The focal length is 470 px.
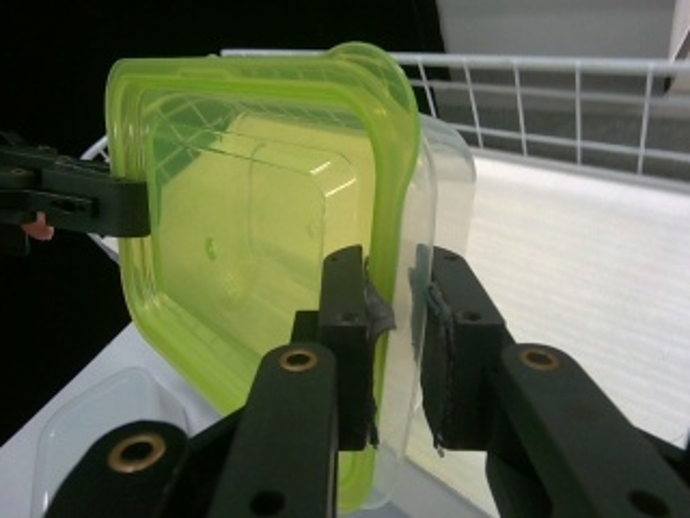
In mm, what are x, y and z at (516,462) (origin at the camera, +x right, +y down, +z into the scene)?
(25, 30, 68)

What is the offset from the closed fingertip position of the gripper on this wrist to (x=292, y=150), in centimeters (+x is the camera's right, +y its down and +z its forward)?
(-2.9, -4.5, 5.4)

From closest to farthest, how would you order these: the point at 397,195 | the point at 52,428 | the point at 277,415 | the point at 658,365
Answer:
1. the point at 277,415
2. the point at 397,195
3. the point at 658,365
4. the point at 52,428

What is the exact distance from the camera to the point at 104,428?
18.73 inches

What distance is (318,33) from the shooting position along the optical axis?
4.328ft

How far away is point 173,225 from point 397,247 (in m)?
0.132

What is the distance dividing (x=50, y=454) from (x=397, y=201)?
535mm

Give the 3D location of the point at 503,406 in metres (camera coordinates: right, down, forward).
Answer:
(0.023, 0.021, 0.068)

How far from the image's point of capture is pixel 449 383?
3.00 inches

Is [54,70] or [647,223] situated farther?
[54,70]

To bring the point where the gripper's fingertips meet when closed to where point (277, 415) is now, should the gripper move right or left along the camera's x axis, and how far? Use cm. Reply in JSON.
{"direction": "left", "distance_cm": 1.9}

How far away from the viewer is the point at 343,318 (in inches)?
3.04

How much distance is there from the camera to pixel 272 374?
6.7 cm

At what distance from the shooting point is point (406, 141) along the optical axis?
0.087 meters

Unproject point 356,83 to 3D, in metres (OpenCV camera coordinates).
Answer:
(0.002, -0.034, 0.091)

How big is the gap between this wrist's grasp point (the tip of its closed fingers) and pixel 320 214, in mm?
62

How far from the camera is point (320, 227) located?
16.8 cm

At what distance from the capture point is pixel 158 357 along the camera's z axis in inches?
20.66

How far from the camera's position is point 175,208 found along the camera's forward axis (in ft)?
0.626

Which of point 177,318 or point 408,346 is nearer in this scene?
point 408,346

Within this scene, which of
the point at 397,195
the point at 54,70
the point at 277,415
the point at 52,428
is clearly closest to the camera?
the point at 277,415

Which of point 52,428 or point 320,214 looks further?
point 52,428

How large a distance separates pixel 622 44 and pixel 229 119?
5.148ft

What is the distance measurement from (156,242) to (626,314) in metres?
0.188

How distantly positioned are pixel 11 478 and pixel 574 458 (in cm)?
59.8

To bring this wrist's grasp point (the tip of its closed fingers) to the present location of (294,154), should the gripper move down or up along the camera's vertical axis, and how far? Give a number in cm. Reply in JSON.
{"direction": "up", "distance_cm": 4.3}

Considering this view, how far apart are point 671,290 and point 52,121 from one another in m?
1.127
